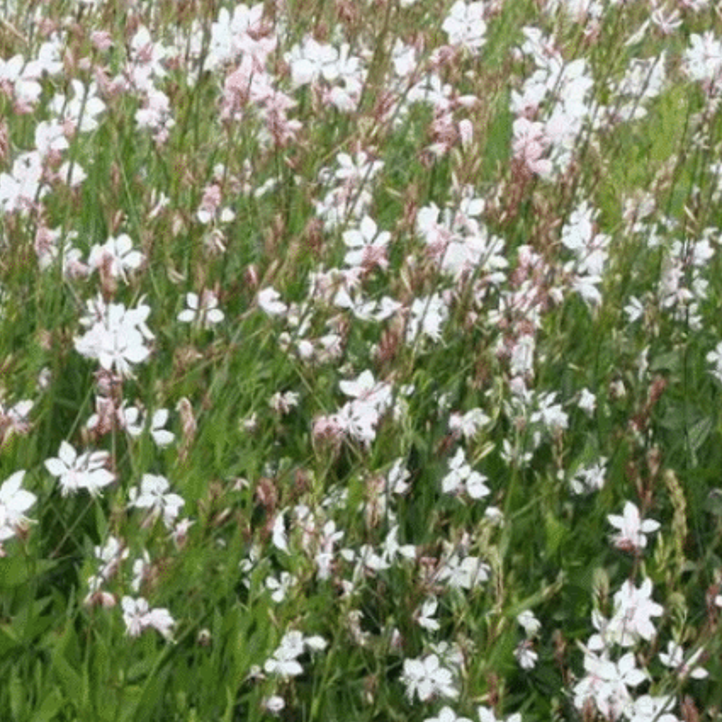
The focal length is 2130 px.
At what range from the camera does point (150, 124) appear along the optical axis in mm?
2766

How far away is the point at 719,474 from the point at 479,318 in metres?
0.40

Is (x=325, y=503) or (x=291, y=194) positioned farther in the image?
(x=291, y=194)

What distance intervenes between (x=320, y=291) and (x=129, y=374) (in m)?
0.36

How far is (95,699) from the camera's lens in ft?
7.11

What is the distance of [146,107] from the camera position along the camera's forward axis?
2777 mm

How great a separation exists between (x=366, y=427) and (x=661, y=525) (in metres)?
0.60

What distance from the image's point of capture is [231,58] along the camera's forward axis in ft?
9.22

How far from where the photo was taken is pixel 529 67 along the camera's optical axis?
3.56 metres

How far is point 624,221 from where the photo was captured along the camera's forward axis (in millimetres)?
3073

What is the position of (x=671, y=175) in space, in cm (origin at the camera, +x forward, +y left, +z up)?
(297, -43, 26)

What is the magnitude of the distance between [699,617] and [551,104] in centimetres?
75

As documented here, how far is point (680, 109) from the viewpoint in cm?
423

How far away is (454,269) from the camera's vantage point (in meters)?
2.75

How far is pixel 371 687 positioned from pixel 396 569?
223 mm

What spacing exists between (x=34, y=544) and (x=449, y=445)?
74 cm

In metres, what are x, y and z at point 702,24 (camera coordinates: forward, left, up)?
(4.29, -0.68, 0.67)

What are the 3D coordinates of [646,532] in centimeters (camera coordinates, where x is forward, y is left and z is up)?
(261, -34, -20)

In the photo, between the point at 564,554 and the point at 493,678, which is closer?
the point at 493,678

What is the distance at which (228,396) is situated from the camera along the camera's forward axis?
2.65 metres

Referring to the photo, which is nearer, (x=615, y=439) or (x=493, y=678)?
(x=493, y=678)
